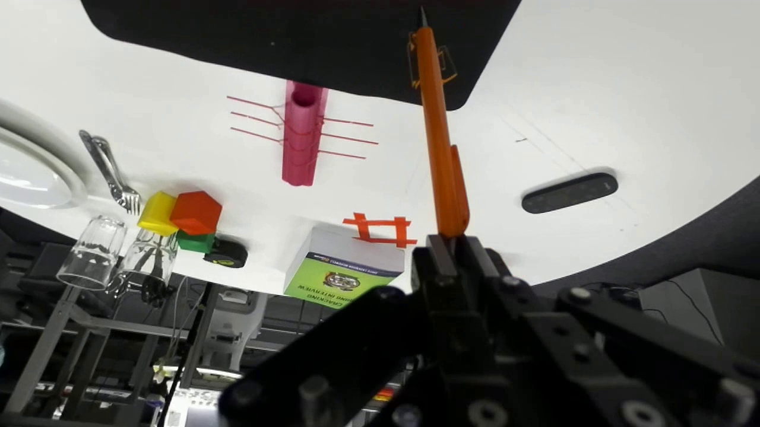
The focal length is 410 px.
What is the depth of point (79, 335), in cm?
298.8
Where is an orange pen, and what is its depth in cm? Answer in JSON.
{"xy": [449, 194], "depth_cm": 17.3}
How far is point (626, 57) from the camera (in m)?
0.363
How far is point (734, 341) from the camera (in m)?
1.894
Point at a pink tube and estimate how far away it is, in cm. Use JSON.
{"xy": [304, 95], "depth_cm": 42.9}
